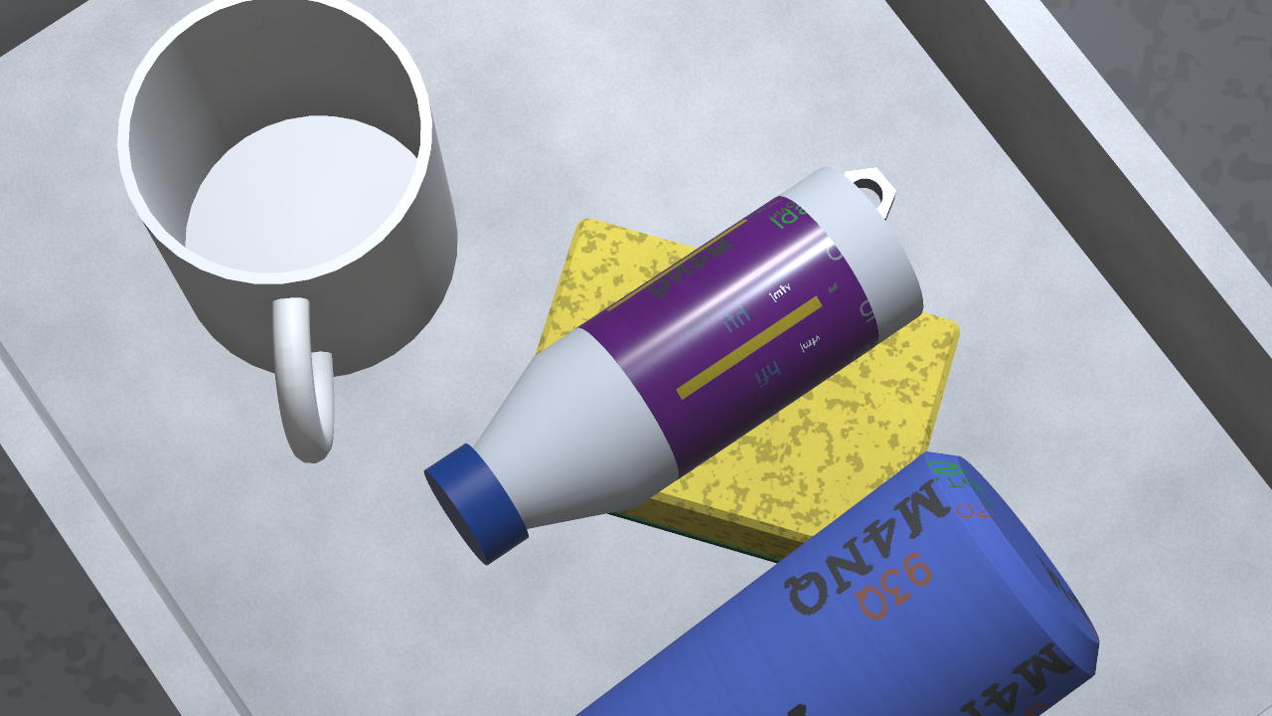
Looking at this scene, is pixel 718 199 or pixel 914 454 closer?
pixel 914 454

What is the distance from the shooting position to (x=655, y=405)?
0.73 m

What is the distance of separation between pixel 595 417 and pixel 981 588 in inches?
4.26

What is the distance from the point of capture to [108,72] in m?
0.85

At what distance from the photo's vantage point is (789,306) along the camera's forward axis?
735mm

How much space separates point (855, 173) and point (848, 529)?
0.15 metres

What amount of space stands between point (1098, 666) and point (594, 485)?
0.547ft

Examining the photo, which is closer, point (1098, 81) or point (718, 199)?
point (1098, 81)

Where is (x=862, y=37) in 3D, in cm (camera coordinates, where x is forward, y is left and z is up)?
(85.0, -6.8, 9.7)

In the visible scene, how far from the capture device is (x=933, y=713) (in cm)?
70.3

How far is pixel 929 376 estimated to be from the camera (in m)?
0.78

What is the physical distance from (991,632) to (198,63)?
0.27 m

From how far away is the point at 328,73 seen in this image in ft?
2.64

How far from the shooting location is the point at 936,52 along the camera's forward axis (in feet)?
2.75

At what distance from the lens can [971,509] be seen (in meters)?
0.70

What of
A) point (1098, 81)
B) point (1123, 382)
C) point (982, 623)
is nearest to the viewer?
point (982, 623)

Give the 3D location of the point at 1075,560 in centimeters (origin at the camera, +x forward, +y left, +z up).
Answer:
(80.7, -12.6, -5.8)
